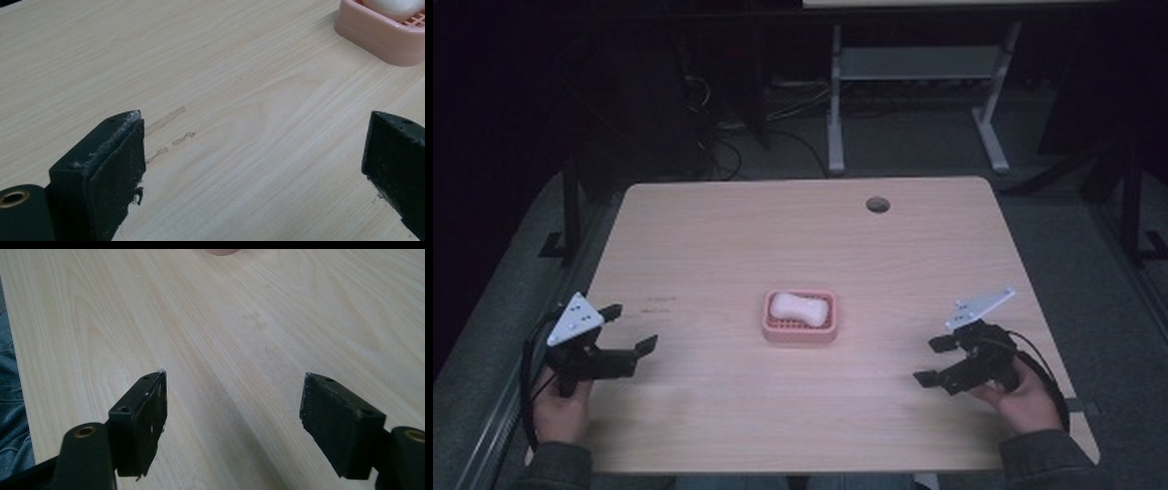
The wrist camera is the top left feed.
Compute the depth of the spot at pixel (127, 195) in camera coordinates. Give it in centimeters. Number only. 8.4
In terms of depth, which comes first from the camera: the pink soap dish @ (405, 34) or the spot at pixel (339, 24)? pink soap dish @ (405, 34)
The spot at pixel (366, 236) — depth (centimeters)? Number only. 16.3
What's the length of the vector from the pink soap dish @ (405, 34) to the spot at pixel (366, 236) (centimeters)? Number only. 15.7
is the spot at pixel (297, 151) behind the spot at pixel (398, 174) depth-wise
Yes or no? yes
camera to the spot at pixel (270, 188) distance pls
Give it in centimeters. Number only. 18.8
